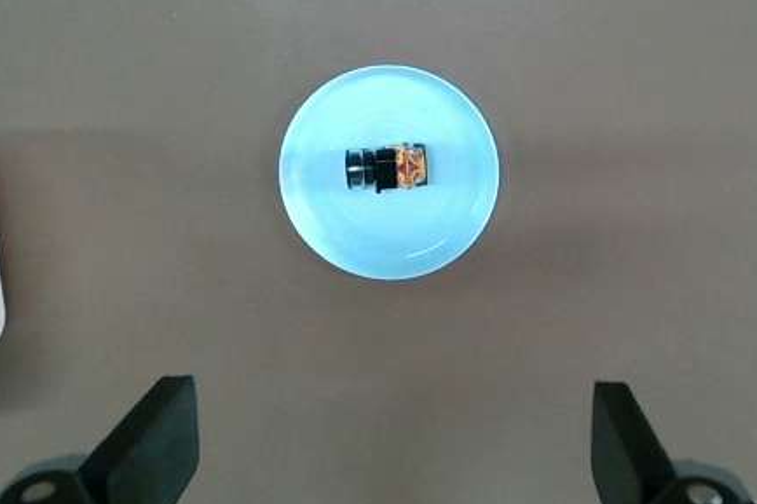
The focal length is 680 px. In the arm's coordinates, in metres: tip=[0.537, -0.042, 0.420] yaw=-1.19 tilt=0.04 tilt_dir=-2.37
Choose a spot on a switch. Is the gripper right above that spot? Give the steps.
Switch: pixel (389, 168)
Spot straight below the gripper: (421, 153)
Error right in the image ≈ -0.026 m
Error up in the image ≈ -0.011 m
Image right, in the arm's axes = (cos(yaw), sin(yaw)) = (cos(-1.19), sin(-1.19)) = (0.372, -0.928)
Image up, in the arm's axes = (-sin(yaw), cos(yaw)) = (0.928, 0.372)
Move = error right × image right + error up × image up = -0.026 × (0.372, -0.928) + (-0.011) × (0.928, 0.372) = (-0.020, 0.020) m
New position = tip + move = (0.537, -0.042) + (-0.020, 0.020) = (0.517, -0.022) m
Length of the move = √((-0.020)² + 0.020²) = 0.028 m
Lined up (within 0.02 m)? 0.028 ≥ 0.02, so no
